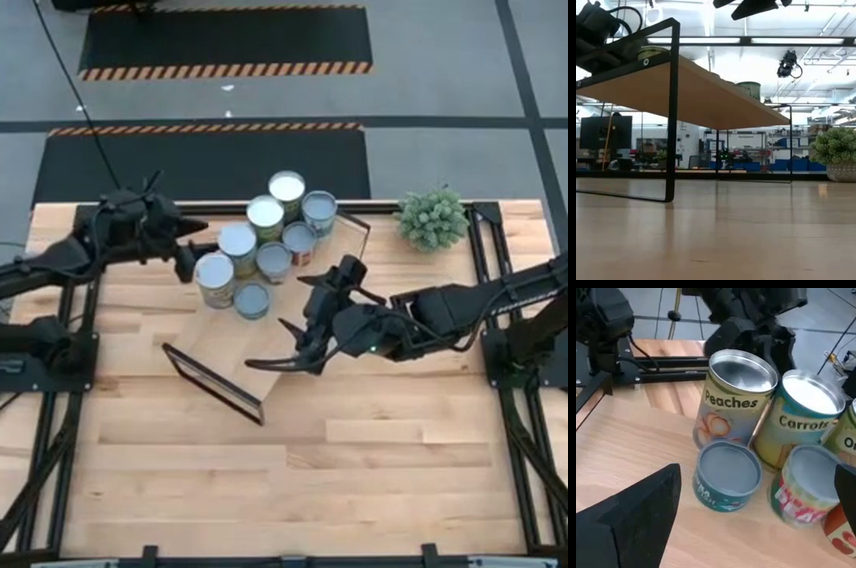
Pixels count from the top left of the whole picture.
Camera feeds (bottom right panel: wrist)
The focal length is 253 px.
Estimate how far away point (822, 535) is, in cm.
25.3
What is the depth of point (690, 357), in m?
0.624
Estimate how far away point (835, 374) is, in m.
2.607
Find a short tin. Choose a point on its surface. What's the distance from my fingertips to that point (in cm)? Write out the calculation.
Where the fingertips would meet: pixel (762, 472), depth ≈ 10.9 cm
Short tin: pixel (726, 474), depth ≈ 23.4 cm
Ahead = object depth - fingertip depth = 23.4 - 10.9 = 12.5 cm
Right of the fingertips ≈ -2.1 cm
Down from the fingertips ≈ 2.4 cm
Straight-line distance = √(ahead² + right² + down²) = √(12.5² + (-2.1)² + 2.4²) = 12.9 cm
